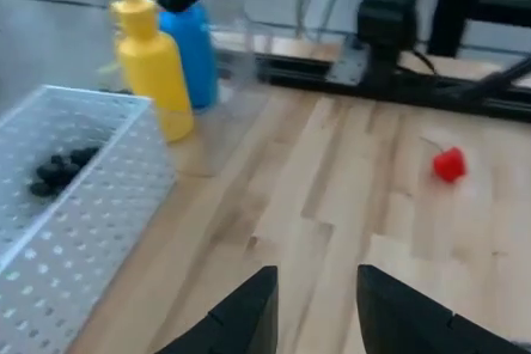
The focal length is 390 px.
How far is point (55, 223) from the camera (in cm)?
31.8
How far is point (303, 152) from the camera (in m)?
0.549
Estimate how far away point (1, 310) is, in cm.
28.1
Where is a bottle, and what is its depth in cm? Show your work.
Position in the image: (146, 48)
Edges: (124, 76), (178, 56)
Apparent size = √((178 - 124)² + (76 - 56)²) = 58 px
Actual size ≈ 7.3 cm
Distance from the camera = focal length · actual size / apparent size = 390 · 7.3 / 58 = 49.1 cm
